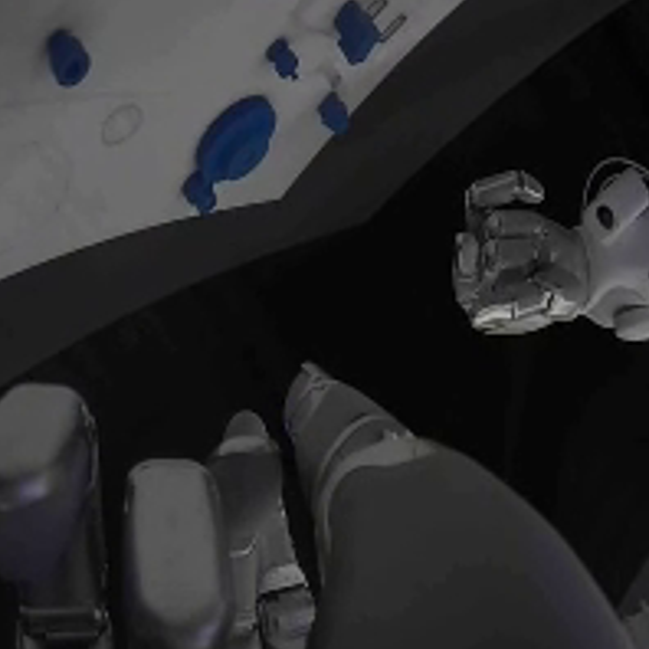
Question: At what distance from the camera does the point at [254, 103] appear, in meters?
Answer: roughly 0.291 m

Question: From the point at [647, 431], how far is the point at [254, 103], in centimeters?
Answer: roughly 113.1 cm

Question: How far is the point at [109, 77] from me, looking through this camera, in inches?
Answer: roughly 7.4 in

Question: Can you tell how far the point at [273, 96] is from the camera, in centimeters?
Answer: roughly 30.8 cm

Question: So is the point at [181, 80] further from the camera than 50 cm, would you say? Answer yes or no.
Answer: no

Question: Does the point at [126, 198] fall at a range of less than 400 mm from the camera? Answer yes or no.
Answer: yes

